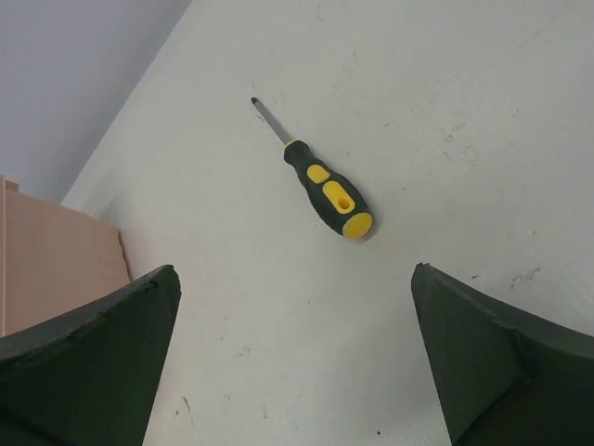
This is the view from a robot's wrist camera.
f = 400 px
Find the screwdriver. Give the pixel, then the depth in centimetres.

(324, 190), 26.1 cm

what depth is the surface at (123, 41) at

55.3 cm

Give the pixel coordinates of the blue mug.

Can't see any blue mug

